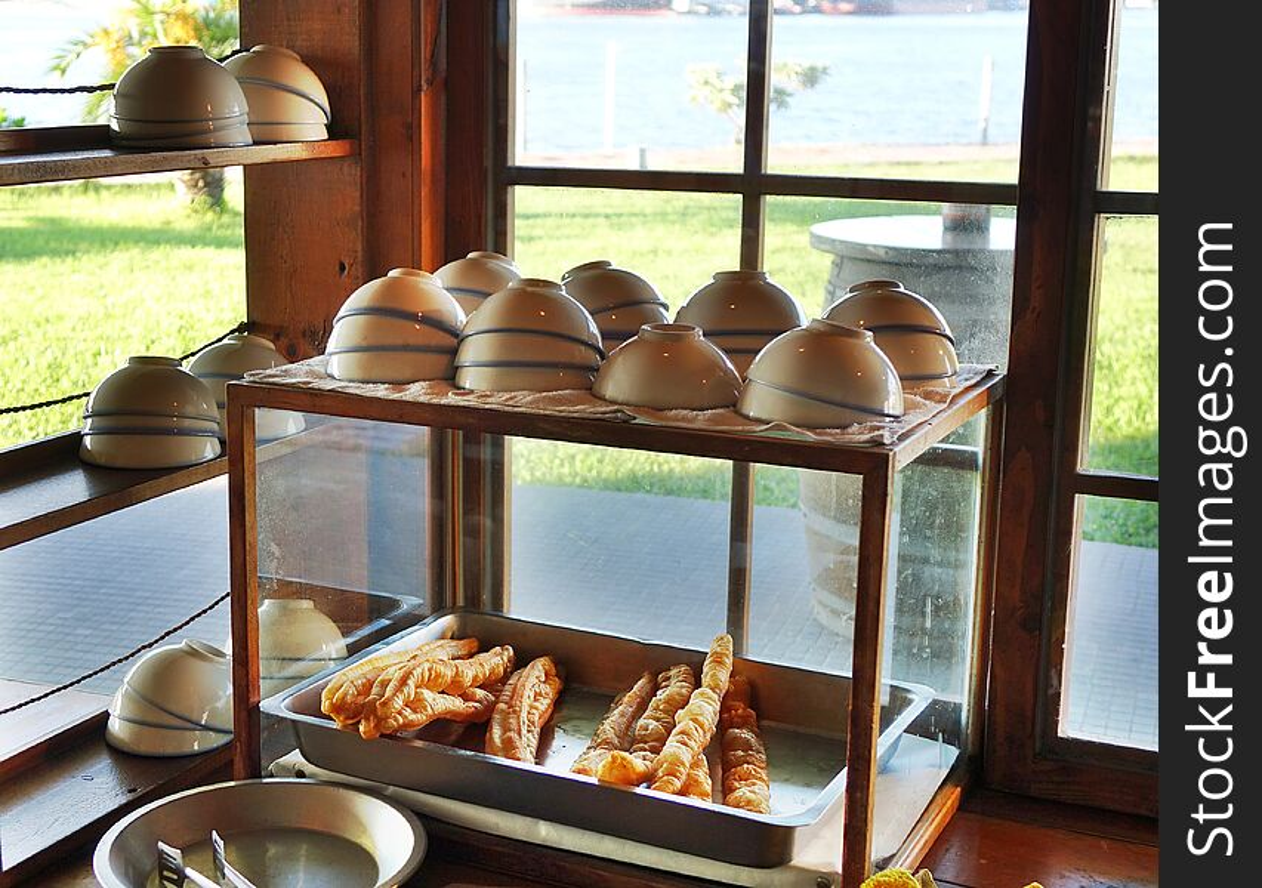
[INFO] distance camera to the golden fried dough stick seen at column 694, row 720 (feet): 7.5
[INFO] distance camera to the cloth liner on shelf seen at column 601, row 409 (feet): 7.1
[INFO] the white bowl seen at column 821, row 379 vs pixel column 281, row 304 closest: white bowl seen at column 821, row 379
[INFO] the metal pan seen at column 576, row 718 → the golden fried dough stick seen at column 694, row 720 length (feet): 0.6
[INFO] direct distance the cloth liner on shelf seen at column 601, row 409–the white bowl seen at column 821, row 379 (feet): 0.7
